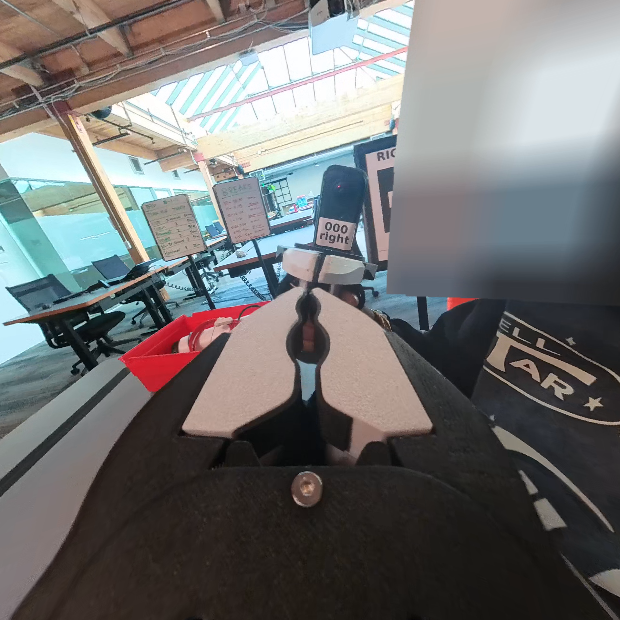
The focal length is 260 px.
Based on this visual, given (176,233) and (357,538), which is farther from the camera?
(176,233)

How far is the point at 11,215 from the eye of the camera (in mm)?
4206

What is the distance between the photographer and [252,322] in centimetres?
10.1

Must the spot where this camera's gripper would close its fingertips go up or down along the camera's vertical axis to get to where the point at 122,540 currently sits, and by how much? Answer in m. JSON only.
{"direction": "down", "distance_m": 0.048}

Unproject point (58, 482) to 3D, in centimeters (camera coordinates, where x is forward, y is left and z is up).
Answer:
(41.2, 39.8, -27.3)

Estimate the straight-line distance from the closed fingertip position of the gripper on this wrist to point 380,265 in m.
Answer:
0.527

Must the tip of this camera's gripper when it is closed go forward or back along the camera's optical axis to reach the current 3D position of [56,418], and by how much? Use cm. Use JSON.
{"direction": "forward", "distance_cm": 45.0}

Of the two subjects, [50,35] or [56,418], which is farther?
[50,35]

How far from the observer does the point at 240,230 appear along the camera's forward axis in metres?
1.512

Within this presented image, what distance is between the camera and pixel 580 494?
0.171 m

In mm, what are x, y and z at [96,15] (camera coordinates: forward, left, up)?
(2809, 2303, 3175)

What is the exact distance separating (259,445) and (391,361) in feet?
0.151

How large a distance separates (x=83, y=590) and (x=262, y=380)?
48 mm

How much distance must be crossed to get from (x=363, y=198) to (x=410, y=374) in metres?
0.225

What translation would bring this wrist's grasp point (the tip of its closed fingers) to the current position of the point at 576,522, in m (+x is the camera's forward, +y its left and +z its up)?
(0.024, -0.172, -0.146)

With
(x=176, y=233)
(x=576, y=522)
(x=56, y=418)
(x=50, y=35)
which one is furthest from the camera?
(x=50, y=35)

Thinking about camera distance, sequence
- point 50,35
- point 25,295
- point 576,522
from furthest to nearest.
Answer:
point 50,35 > point 25,295 > point 576,522

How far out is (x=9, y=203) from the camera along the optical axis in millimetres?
4146

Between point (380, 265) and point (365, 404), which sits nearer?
point (365, 404)

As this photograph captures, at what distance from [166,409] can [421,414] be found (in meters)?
0.066

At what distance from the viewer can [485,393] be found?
27.6 centimetres

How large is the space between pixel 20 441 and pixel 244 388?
0.794 metres

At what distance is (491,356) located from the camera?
0.902 feet

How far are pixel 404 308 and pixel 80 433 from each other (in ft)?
6.977

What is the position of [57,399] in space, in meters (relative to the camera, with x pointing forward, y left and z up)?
(0.674, 0.653, -0.233)

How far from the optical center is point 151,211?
143.0 centimetres

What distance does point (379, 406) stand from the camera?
0.069 m
